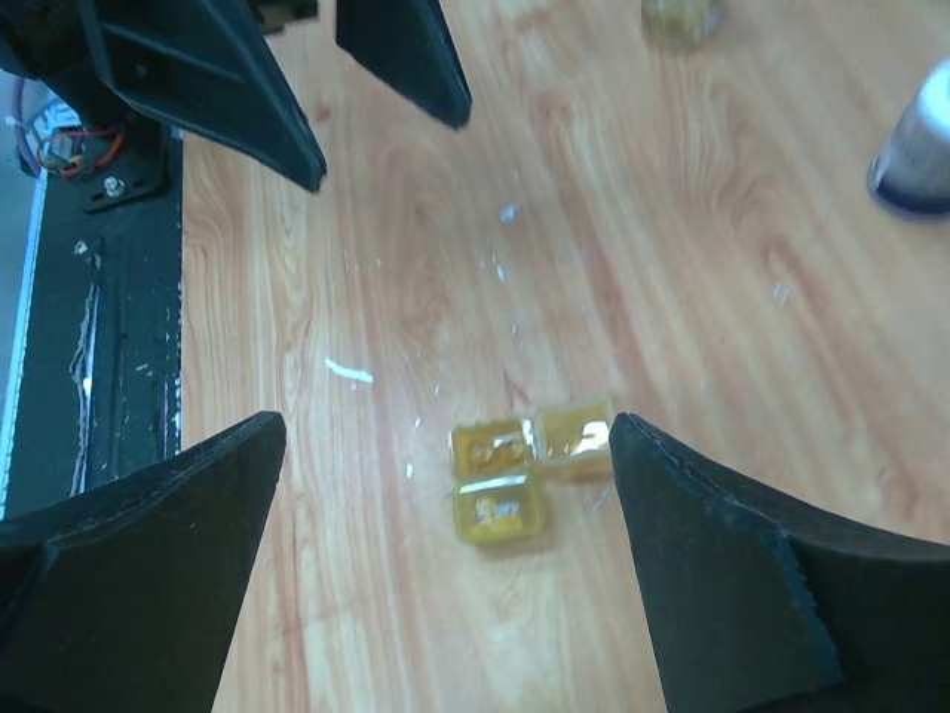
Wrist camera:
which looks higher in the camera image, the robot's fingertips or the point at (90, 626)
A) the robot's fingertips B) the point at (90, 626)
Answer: A) the robot's fingertips
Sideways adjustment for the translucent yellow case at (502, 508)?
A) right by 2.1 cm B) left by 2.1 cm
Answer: A) right by 2.1 cm
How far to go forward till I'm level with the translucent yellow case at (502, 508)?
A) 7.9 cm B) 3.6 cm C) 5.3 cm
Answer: B) 3.6 cm
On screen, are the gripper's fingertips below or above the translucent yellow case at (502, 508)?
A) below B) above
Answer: B) above
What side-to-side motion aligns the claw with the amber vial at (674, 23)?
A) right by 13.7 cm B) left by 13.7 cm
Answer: A) right by 13.7 cm
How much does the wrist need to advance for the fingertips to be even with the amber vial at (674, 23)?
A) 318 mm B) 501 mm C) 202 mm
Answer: A) 318 mm
